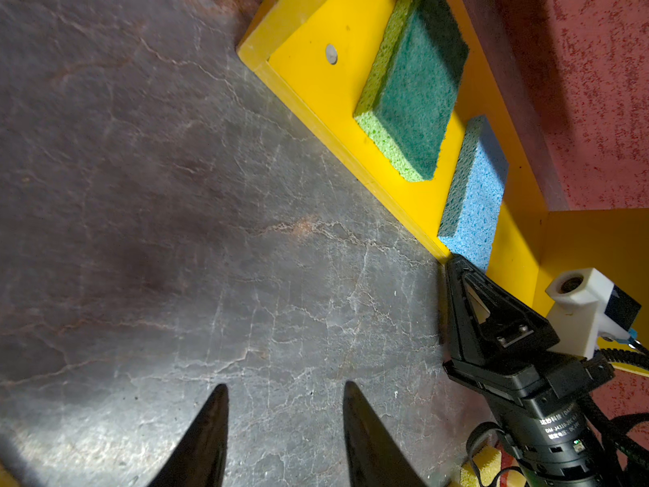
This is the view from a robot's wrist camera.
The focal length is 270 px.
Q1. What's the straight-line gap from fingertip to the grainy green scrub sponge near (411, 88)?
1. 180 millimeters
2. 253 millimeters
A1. 1

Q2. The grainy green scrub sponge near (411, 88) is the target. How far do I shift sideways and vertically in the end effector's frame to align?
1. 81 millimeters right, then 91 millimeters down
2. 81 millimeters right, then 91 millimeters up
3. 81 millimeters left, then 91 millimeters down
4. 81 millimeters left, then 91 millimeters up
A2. 2

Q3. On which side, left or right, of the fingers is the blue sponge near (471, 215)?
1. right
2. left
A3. 1

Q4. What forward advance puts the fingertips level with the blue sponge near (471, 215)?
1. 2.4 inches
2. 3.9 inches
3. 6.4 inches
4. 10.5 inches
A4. 3

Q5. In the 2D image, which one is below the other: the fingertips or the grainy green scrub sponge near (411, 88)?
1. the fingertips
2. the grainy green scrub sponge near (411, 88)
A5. 1

